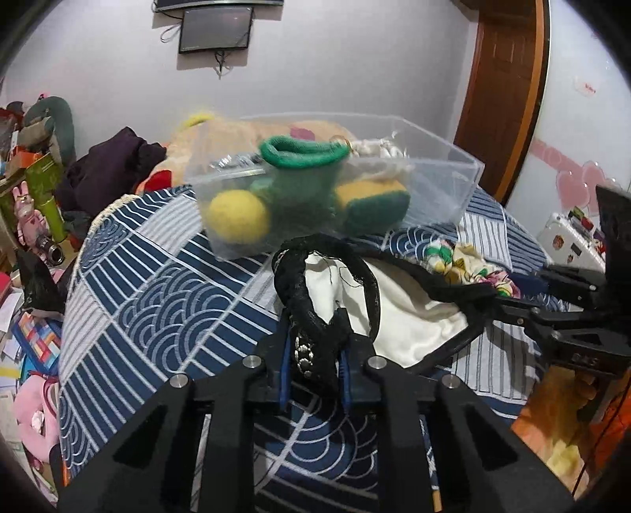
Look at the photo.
Tell me how far into the scene the point at <304, 154> sits, measured from the camera. Answer: 13.9 cm.
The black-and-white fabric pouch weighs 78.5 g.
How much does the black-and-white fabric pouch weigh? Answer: The pouch weighs 78.5 g.
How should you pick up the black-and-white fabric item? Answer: Gently pinch its black fabric edge.
Out of the plush toy at <221, 142> and the yellow ball at <237, 213>, which is closer in? Answer: The yellow ball.
Less than 30 cm from the camera: is that where the blue patterned tablecloth at <158, 284> is? Answer yes or no. Answer: Yes.
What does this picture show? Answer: It shows a robot gripper reaching towards a black-and-white fabric pouch on a blue patterned cloth, with a clear bin of soft items behind it.
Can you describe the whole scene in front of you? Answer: A surface covered with a blue-and-white patterned cloth holds a clear plastic bin of soft, colourful items and a black-and-white fabric pouch near my gripper. Clutter, including a pink toy figure and dark fabric, is piled on the left. Behind it are a pale wall, a brown wooden door and pink heart decorations.
How far back from the lens is the black-and-white soft pouch at <398, 312>? Answer: 13.0 cm.
